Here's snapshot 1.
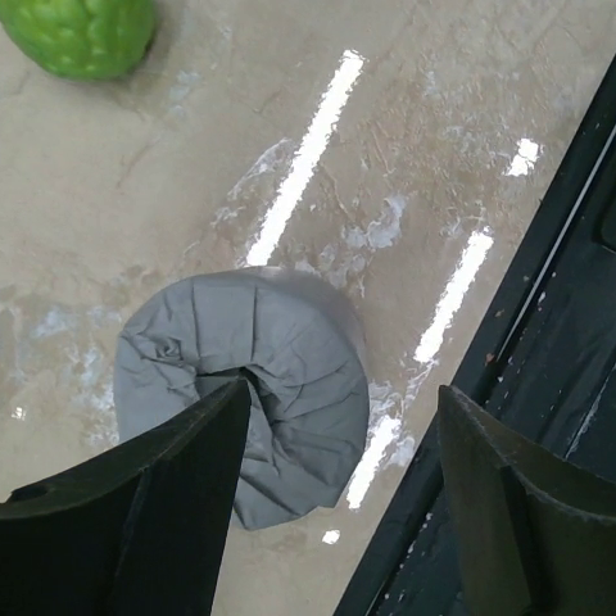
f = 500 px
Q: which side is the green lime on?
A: left
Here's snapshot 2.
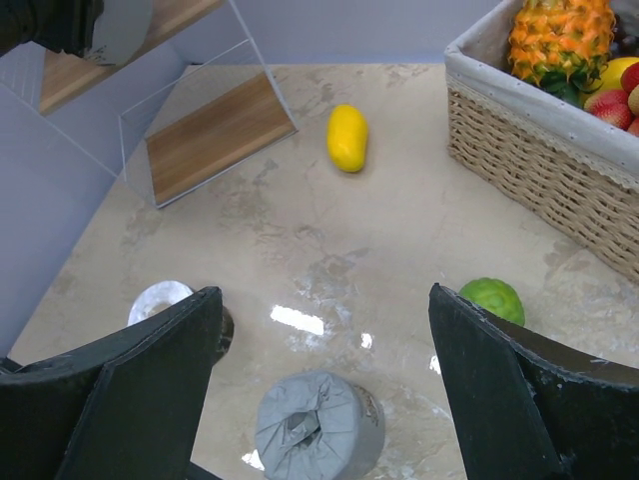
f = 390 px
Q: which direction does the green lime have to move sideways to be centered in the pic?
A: left
